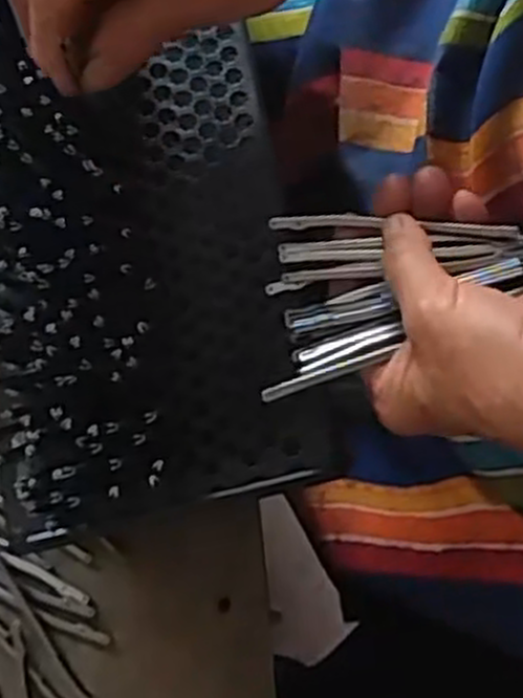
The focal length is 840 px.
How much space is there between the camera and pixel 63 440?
347 millimetres

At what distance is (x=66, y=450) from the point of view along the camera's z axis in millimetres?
347

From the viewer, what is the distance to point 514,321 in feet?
0.986

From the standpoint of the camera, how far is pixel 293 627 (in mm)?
967

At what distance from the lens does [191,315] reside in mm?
390

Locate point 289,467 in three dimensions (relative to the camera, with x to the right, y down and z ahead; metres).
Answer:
(0.013, 0.047, 0.384)

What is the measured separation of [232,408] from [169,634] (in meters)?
0.129

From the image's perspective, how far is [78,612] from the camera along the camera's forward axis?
1.512ft

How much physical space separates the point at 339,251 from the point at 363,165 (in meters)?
0.107

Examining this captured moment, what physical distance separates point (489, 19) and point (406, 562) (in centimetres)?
30.0

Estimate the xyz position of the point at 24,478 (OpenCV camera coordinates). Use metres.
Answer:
(-0.089, 0.045, 0.349)

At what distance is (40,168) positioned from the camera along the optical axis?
349mm

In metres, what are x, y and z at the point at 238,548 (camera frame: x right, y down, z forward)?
(-0.010, 0.095, 0.467)

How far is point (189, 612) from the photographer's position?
0.457 m

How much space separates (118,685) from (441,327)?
0.259 meters

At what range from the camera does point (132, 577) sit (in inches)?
18.13
